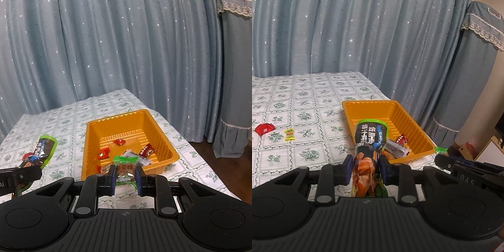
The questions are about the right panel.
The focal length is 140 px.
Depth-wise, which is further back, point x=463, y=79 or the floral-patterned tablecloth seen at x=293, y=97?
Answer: The more distant is point x=463, y=79.
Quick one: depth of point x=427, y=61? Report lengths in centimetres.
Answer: About 121.1 centimetres from the camera.
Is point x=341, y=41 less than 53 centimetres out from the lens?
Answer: No.
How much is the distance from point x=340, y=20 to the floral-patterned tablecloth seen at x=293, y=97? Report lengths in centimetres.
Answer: About 57.3 centimetres apart.
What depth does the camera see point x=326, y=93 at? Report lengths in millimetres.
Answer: 611 millimetres or so.
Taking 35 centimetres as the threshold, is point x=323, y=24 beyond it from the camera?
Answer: Yes.
